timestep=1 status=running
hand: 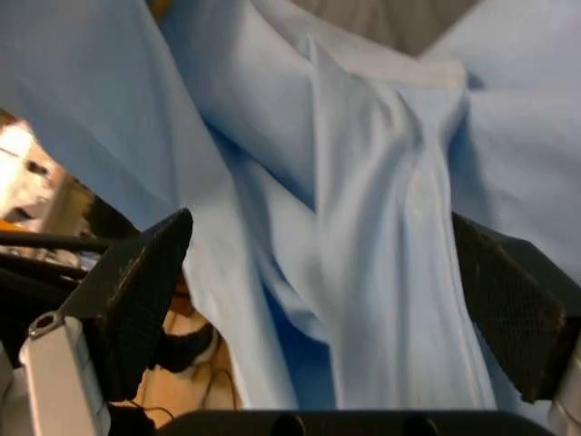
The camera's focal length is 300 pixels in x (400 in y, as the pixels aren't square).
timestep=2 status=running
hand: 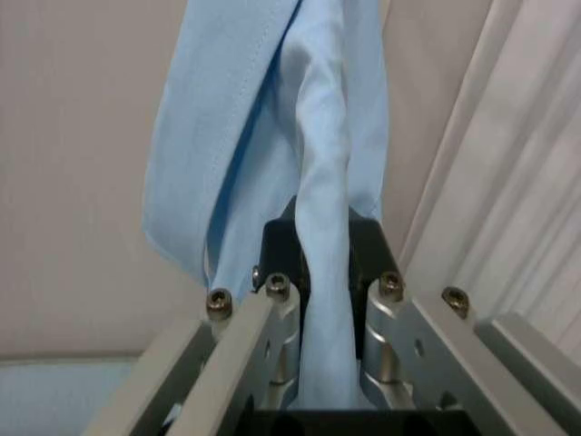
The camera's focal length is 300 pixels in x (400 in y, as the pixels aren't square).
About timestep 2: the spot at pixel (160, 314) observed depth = 2 feet
